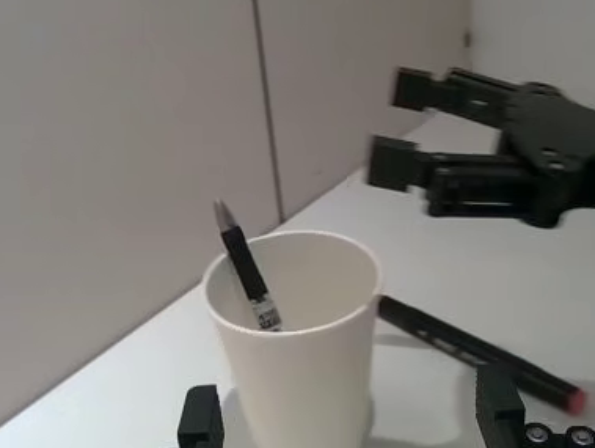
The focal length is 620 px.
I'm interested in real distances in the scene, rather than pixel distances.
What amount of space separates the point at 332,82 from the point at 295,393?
1.215 feet

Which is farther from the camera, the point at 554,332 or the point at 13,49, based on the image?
the point at 554,332

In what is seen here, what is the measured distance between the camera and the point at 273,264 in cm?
35.1

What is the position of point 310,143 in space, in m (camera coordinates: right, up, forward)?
(0.013, 0.077, 0.594)

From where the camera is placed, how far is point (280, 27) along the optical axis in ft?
1.69

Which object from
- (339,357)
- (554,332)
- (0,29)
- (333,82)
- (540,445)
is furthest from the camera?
(333,82)

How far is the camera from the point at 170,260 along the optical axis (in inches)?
19.01

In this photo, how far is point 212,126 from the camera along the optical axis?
1.584 ft

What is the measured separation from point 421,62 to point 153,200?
1.360 feet

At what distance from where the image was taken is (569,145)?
0.24 metres

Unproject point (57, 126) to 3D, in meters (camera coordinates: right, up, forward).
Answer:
(-0.145, 0.059, 0.376)

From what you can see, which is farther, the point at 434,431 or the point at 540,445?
the point at 434,431

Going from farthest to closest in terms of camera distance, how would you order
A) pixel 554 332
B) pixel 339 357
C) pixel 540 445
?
1. pixel 554 332
2. pixel 339 357
3. pixel 540 445

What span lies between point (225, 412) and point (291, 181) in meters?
0.25

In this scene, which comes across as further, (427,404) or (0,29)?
(427,404)

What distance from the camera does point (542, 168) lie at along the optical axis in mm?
226

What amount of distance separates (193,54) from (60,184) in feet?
0.45

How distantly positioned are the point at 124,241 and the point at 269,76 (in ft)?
0.61

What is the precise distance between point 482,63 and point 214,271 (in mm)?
622

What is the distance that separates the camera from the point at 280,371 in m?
0.29

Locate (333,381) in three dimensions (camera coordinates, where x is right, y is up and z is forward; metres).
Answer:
(0.018, -0.075, 0.301)

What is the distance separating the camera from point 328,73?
0.59 meters

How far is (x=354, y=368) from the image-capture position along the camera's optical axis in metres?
0.31
